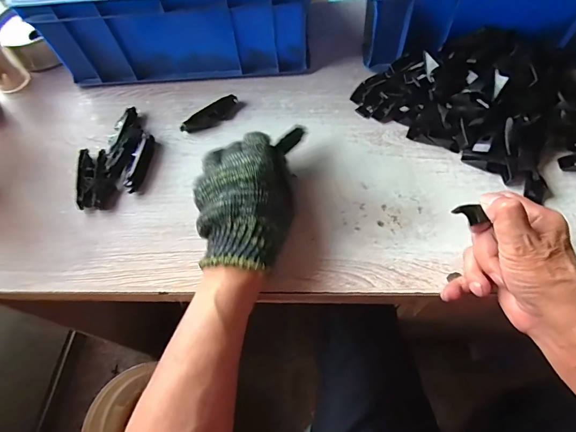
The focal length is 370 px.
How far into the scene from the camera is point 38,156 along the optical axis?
0.479 meters

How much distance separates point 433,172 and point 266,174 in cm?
20.1

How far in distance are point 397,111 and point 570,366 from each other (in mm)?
315

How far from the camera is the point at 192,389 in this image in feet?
0.957

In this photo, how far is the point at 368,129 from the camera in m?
0.459

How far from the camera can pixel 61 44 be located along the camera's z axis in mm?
457

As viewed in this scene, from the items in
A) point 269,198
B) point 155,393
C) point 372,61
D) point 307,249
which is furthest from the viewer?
point 372,61

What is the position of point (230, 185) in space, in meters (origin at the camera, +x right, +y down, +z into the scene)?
(-0.054, -0.029, 0.348)

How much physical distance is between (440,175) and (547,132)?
0.122 metres

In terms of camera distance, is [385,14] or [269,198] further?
[385,14]

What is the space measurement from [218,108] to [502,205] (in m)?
0.339

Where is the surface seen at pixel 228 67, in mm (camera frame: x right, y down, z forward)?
(-80, -201, 500)

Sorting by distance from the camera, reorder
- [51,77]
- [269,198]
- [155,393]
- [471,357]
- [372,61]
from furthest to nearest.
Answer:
1. [471,357]
2. [51,77]
3. [372,61]
4. [269,198]
5. [155,393]

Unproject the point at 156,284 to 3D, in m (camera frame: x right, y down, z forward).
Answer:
(-0.136, 0.071, 0.384)

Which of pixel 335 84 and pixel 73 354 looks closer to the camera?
pixel 335 84

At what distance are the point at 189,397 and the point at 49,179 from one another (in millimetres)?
332

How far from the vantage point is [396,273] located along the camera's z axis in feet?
1.229

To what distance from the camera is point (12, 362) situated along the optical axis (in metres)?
1.124

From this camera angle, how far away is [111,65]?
48.4 cm

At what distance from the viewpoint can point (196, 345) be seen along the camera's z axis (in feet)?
1.001

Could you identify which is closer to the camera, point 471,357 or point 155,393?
point 155,393

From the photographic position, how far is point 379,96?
0.476 m

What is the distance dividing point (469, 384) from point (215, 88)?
36.24 inches
